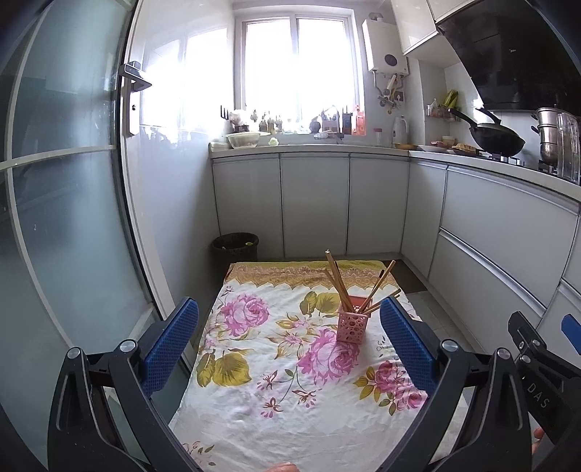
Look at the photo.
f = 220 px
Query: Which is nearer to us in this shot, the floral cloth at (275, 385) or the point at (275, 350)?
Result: floral cloth at (275, 385)
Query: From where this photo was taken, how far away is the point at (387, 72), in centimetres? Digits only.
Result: 134.5
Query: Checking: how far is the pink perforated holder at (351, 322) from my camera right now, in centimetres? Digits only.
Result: 48.3
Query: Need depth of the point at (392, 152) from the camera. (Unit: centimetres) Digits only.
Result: 117.7
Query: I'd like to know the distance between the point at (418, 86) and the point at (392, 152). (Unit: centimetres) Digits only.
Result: 77.5
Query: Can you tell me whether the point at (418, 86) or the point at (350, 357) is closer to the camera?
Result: point at (350, 357)
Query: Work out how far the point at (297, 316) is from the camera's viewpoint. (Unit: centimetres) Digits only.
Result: 61.0
